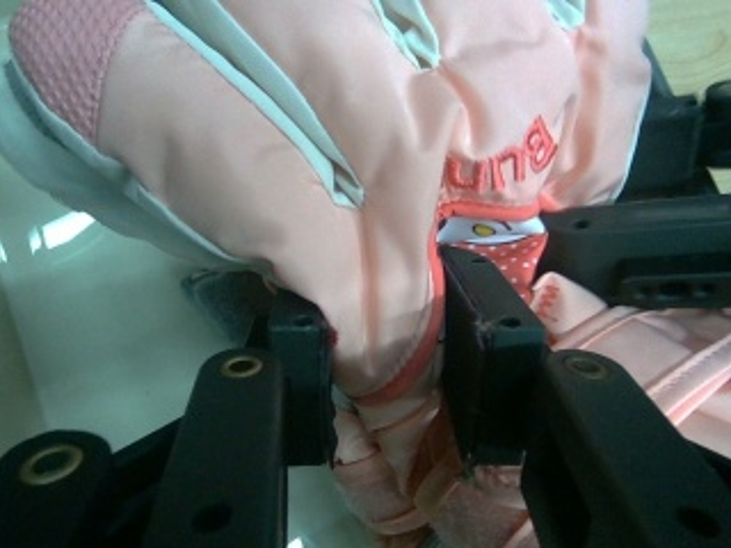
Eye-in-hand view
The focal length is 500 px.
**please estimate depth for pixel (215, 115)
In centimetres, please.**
6.7 centimetres

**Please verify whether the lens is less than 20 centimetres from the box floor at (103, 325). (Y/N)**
Y

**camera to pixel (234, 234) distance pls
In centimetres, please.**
7.3 centimetres

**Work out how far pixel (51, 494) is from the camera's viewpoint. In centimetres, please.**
4.9 centimetres

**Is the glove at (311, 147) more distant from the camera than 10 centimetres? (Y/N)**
N

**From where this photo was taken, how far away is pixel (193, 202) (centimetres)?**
7.1 centimetres

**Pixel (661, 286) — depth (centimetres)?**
8.9 centimetres

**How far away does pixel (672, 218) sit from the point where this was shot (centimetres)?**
8.6 centimetres

